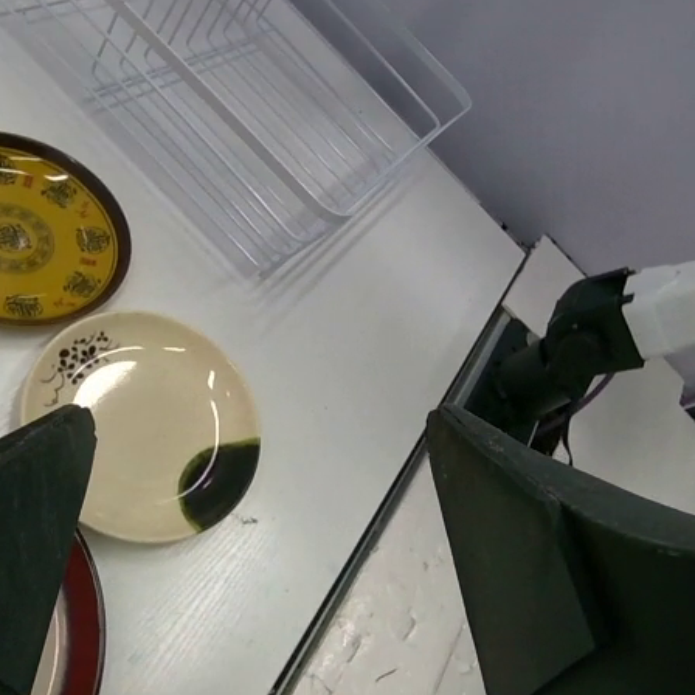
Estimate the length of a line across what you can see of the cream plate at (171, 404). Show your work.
True span ≈ 15.1 cm
Edges: (85, 319), (207, 528)
Span in the image = √((207 - 85)² + (528 - 319)²) = 242 px
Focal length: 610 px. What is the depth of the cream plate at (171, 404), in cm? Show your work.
Distance = focal length × true span / span in the image = 610 × 15.1 / 242 = 38.1 cm
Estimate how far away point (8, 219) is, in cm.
40.1
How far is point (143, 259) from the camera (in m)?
0.45
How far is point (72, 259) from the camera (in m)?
0.41
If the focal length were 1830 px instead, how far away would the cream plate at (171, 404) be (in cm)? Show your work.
Distance = focal length × true span / span in the image = 1830 × 15.1 / 242 = 114.2 cm
